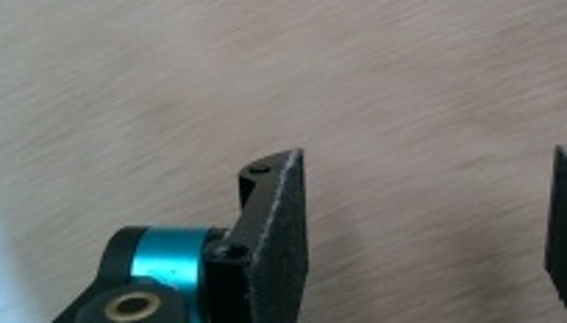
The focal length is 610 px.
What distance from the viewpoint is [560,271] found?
113 mm

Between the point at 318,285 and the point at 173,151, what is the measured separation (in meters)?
0.069

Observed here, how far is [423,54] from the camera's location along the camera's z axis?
0.203 metres

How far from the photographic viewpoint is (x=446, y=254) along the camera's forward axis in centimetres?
17.0

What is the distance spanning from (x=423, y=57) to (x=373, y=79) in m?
0.019

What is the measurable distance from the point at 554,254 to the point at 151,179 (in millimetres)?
130

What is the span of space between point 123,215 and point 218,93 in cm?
5.3

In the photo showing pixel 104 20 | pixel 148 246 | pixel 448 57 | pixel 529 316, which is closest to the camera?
pixel 148 246

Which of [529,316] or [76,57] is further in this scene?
[76,57]

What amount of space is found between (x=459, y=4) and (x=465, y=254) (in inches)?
3.78

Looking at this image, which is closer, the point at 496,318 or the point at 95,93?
the point at 496,318

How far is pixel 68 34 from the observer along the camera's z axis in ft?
0.805

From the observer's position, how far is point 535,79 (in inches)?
7.50

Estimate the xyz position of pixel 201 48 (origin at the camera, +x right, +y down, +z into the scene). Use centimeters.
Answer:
(-2.9, -4.1, 23.0)

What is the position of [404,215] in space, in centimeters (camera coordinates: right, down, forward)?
(3.7, 1.6, 17.9)

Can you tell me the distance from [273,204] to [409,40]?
135 mm

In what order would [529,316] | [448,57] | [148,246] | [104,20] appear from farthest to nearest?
[104,20]
[448,57]
[529,316]
[148,246]

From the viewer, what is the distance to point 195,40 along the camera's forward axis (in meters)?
0.233

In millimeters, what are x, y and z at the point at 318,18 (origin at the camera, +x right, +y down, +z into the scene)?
(13, -53, 224)

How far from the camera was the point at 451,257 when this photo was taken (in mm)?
169

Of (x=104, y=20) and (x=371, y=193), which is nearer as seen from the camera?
(x=371, y=193)

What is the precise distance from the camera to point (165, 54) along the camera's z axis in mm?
232

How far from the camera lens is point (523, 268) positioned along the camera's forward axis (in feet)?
0.534
